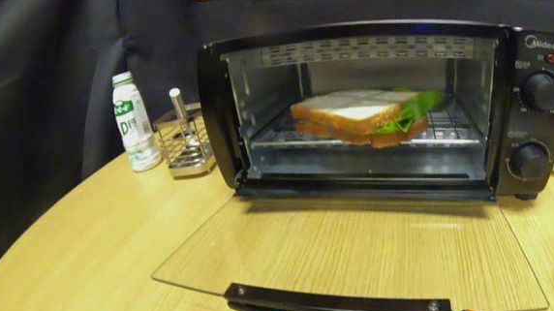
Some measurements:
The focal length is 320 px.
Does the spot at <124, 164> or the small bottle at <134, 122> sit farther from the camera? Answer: The spot at <124, 164> is farther.
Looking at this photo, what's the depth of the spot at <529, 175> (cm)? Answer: 20.8 centimetres from the camera.
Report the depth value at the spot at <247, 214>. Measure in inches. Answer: It's about 12.5 inches away.
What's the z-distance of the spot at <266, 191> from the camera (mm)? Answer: Roughly 307 millimetres.
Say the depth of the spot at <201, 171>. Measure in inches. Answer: It's about 17.0 inches away.
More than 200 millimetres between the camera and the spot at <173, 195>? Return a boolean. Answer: True
